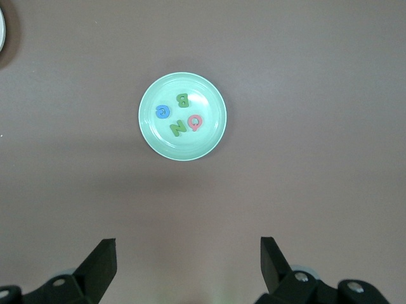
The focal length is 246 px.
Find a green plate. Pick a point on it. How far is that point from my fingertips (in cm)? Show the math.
Where the fingertips would meet: pixel (188, 242), depth ≈ 16.4 cm
Green plate: pixel (159, 142), depth ≈ 57.7 cm
Ahead = object depth - fingertip depth = 57.7 - 16.4 = 41.3 cm
Right of the fingertips ≈ -9.5 cm
Down from the fingertips ≈ -8.4 cm
Total distance = √(ahead² + right² + down²) = √(41.3² + (-9.5)² + (-8.4)²) = 43.2 cm
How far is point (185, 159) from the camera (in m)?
0.573
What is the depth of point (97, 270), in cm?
12.2
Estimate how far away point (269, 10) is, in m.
0.533
